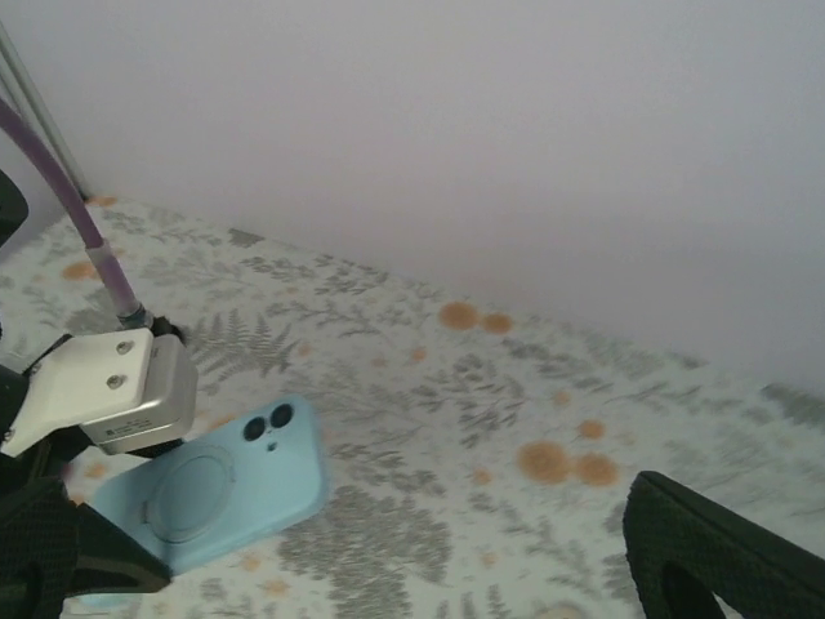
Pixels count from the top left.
- What's the forward offset of the phone case @ (230, 489) from the fingertips along the tool axis? (in centimetres) Tell me briefly.
- Estimated 15.3 cm.
- The phone case @ (230, 489), relative to the gripper: left side or right side? Answer in a sentence.
- The answer is left.
